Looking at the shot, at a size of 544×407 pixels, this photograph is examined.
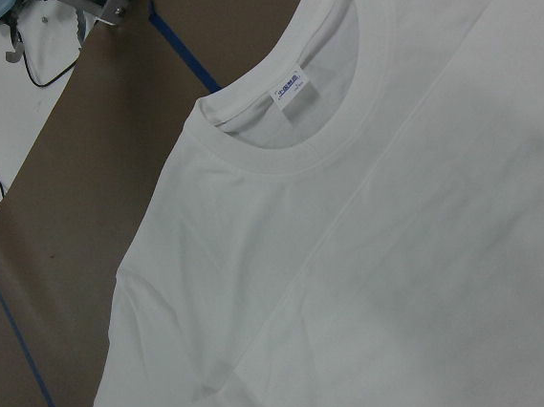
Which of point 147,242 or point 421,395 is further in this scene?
point 147,242

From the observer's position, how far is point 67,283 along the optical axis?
0.486 meters

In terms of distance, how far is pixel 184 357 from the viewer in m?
0.395

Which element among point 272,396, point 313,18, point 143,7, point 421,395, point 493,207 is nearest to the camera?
point 493,207

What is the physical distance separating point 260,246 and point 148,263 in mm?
128

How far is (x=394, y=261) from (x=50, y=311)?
1.312ft

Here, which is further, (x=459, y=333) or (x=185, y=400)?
(x=185, y=400)

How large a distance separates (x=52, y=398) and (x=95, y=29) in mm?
408

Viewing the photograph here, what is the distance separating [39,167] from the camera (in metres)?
0.511

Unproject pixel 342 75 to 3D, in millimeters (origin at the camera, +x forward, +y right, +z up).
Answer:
(313, 50, 91)

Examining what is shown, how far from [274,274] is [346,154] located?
0.108 meters

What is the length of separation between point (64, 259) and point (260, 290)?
257 mm

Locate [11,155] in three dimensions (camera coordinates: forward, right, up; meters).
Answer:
(0.731, -0.428, 0.080)

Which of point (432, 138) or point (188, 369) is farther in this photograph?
point (188, 369)

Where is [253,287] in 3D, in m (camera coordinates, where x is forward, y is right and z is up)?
(0.355, -0.015, -0.067)

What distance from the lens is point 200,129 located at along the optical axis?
1.240ft

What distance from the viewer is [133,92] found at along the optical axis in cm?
42.8

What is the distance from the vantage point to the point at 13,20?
68.8 centimetres

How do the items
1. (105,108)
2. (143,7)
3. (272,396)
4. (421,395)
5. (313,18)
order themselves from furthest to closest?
(105,108), (143,7), (272,396), (313,18), (421,395)

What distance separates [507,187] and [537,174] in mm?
17

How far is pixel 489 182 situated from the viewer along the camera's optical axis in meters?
0.263

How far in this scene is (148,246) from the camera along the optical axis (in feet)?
1.375

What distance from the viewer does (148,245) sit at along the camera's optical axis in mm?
419
